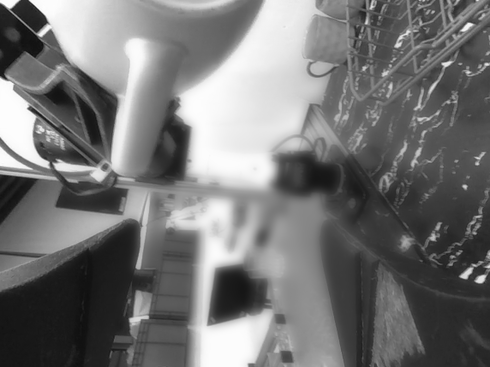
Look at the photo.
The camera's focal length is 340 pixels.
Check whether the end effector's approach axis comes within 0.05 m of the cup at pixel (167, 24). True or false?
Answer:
false
